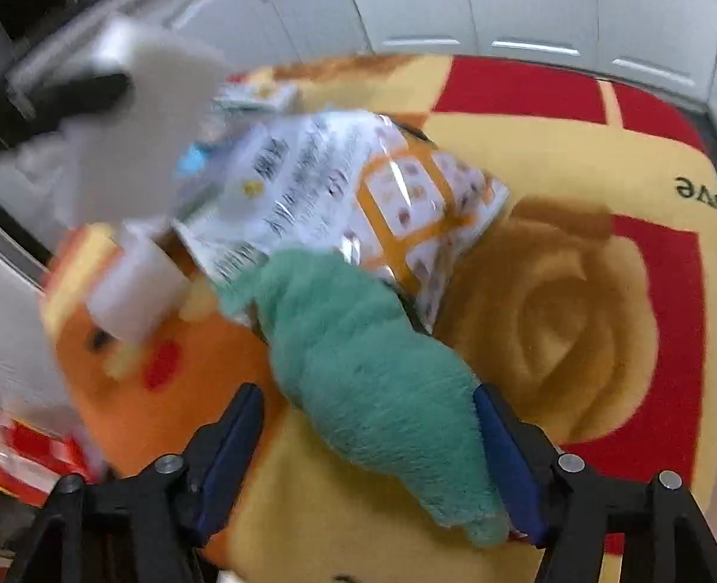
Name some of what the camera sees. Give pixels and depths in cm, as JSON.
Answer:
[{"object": "green cloth", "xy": [377, 380], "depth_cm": 10.8}]

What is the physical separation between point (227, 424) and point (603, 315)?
0.146 m

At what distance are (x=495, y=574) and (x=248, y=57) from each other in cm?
111.0

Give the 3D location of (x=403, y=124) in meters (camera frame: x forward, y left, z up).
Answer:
(0.235, -0.031, 0.116)

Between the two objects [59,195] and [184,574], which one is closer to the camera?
[184,574]

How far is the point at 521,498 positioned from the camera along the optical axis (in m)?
0.068

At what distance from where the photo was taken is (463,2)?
967 mm

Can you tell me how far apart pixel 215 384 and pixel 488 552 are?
0.467 ft

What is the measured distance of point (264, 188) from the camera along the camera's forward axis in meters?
0.170

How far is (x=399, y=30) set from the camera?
118.5 centimetres

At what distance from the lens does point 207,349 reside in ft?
0.592

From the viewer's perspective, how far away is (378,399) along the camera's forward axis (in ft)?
0.345

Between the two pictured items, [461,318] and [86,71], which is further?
[461,318]

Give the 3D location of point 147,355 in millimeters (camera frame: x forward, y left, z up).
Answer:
(191, 126, -38)

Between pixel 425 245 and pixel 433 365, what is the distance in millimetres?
49

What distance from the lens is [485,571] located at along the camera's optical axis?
9.5cm

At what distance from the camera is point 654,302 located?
12.4cm

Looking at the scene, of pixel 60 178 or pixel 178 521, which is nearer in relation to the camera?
pixel 178 521
